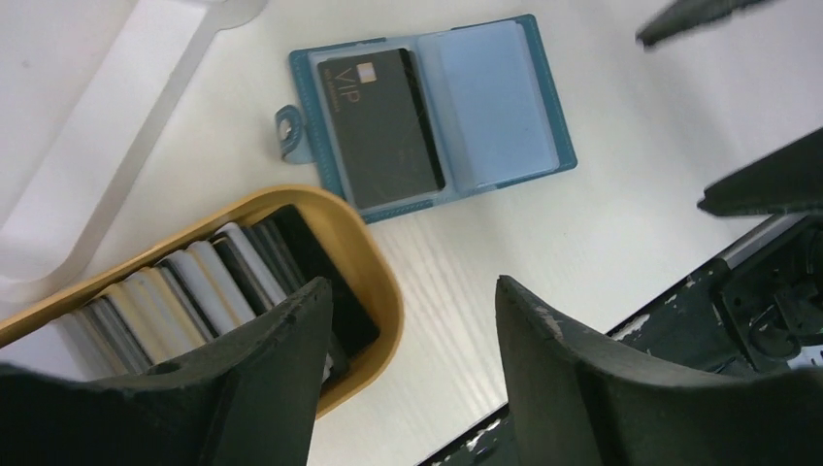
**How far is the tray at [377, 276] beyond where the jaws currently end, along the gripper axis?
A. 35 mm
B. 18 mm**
A.

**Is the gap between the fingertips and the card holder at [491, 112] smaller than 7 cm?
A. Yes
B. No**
B.

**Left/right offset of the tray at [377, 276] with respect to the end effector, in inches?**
Left: 0.7 in

